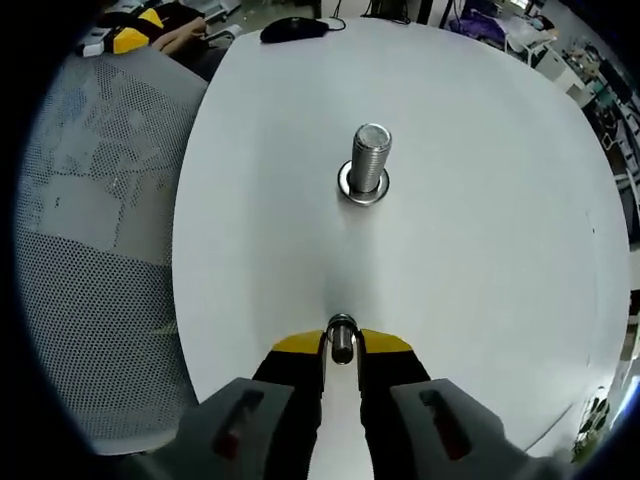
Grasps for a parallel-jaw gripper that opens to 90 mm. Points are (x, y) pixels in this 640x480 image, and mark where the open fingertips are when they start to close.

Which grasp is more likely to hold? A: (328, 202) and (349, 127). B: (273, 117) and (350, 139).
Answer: A

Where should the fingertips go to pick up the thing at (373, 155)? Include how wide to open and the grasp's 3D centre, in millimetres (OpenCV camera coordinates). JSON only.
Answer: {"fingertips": [[333, 161], [399, 176]], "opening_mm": 41, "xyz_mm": [20, -43, 122]}

